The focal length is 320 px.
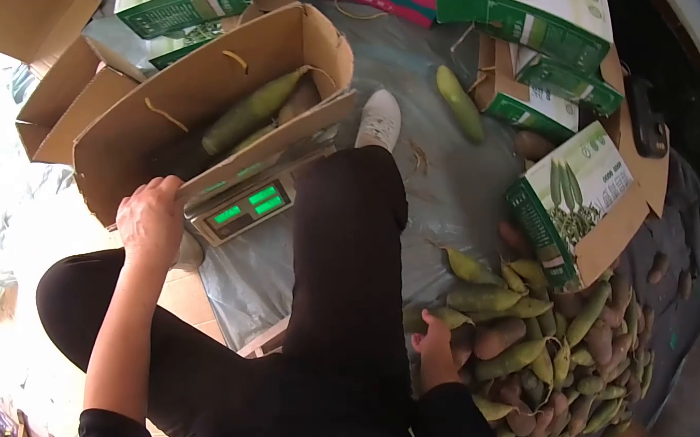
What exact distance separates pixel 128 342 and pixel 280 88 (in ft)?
1.46

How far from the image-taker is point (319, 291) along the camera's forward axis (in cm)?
33.9

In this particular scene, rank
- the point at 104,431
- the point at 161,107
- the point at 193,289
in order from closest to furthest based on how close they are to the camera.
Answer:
the point at 104,431 → the point at 161,107 → the point at 193,289

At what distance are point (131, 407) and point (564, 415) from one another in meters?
0.96

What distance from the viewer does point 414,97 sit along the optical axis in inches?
28.68

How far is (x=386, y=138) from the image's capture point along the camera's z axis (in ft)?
2.10

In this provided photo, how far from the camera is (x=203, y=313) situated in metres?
0.69

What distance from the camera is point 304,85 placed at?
0.53m

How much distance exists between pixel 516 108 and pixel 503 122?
10.8 centimetres

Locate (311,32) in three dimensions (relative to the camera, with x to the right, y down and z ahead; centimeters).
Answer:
(-4.1, -26.3, 39.1)

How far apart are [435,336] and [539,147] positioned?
553 mm

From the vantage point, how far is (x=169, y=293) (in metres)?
0.67

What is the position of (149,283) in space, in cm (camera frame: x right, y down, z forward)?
(-20.9, 6.6, 28.1)

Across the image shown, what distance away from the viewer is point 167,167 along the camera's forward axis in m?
0.49

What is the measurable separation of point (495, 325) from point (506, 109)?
51.8cm

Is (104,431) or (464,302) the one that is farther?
(464,302)

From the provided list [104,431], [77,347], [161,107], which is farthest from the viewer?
[161,107]

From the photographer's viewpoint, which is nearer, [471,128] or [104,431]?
[104,431]

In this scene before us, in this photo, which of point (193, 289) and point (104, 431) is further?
point (193, 289)

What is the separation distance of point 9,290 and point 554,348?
174.0cm

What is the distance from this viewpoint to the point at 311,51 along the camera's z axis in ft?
1.47

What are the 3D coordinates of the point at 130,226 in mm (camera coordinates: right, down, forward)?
(-238, 3, 289)

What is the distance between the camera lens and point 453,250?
72.6cm
